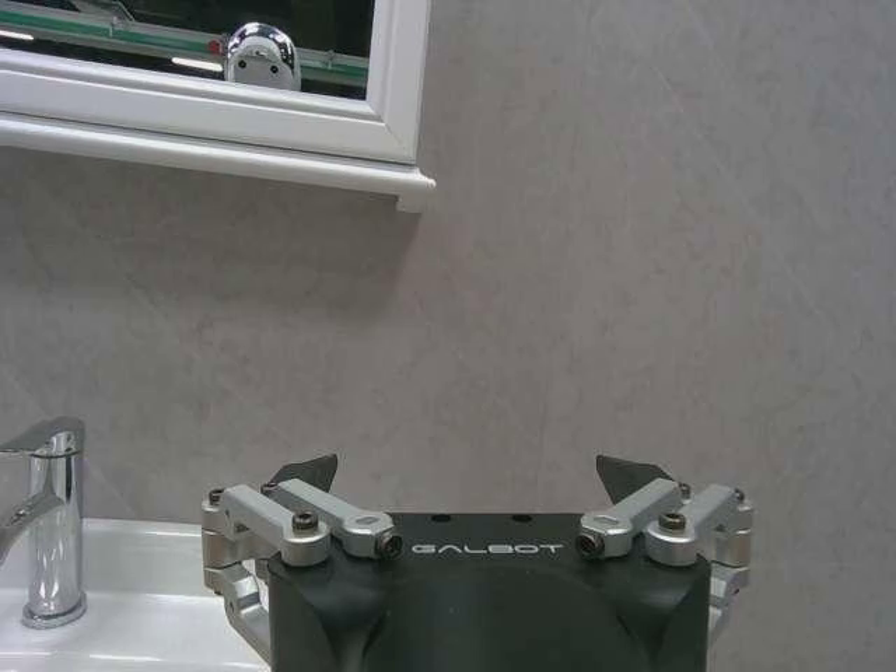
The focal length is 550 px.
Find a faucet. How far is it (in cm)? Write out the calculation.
Location: (53, 441)
Edge pixels: (42, 422), (43, 628)
Span in the image = √((43 − 42)² + (628 − 422)²) = 206 px
Actual span ≈ 18.7 cm
Distance from the camera = focal length × actual span / span in the image = 550 × 18.7 / 206 = 49.9 cm
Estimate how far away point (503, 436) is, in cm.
59.9
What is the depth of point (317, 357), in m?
0.574
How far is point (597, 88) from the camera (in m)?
0.570
